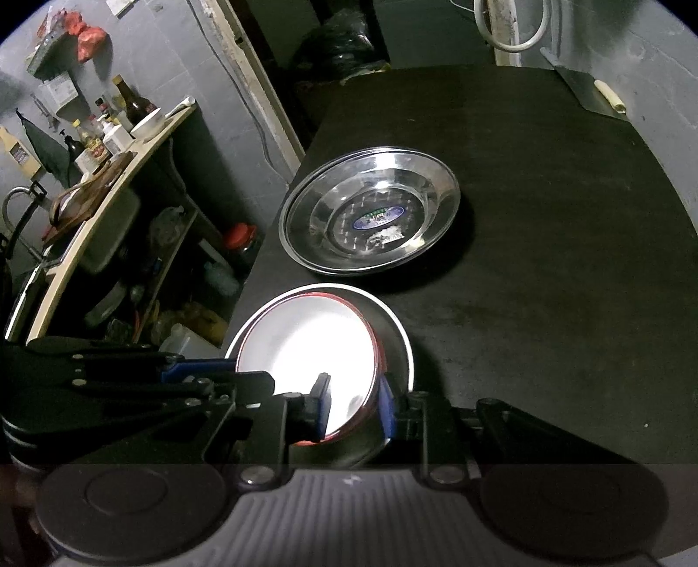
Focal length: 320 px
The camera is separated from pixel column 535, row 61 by 54.4 cm.
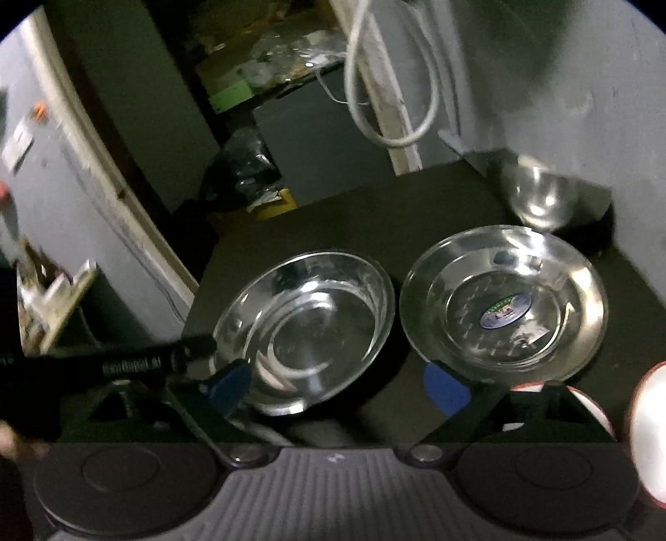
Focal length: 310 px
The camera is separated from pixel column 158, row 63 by 119.6 cm.
